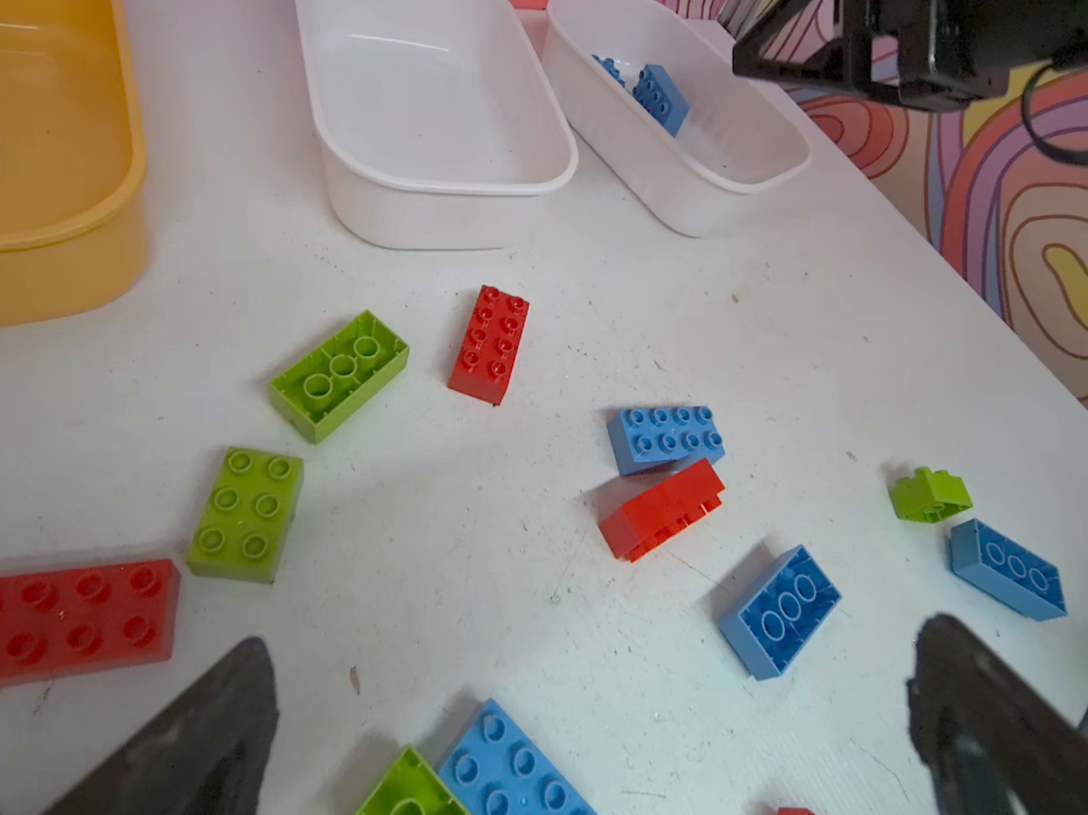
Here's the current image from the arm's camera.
[request] Before I do anything, I need to know how wide the green brick at (237,545) is. Reply in plain English.
[reply] About 3.3 cm.
